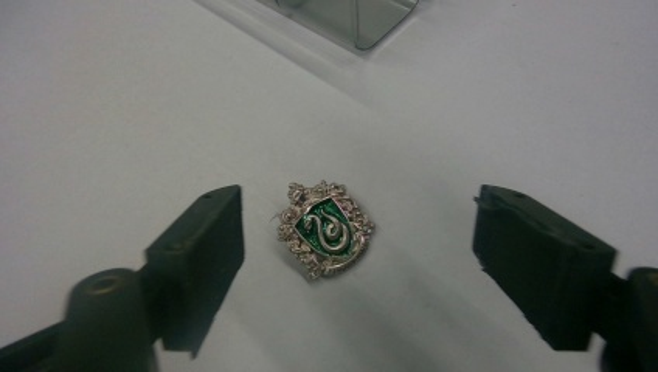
Q1. How much farther away does the white desk at (117,93) sit than the spot at (418,99) in cm? Digits only.
A1. 2.6

Q2. How much farther away does the spot at (100,219) sit than the small metal crest badge at (326,228) in cm? Digits only.
A2. 2.5

Q3. How much farther away does the spot at (323,56) sit than the spot at (570,95) in cm? Digits only.
A3. 2.9

Q4. How much farther away does the spot at (193,36) sit than the spot at (297,124) in cm? Digits only.
A4. 4.0

Q5. Can you tell how far the spot at (349,118) is from the camera in cm? Digits only.
A5. 16.5

Q6. Please determine how far apart the small metal crest badge at (326,228) and the spot at (418,99) are. Use cm. Digits only.
A6. 8.2

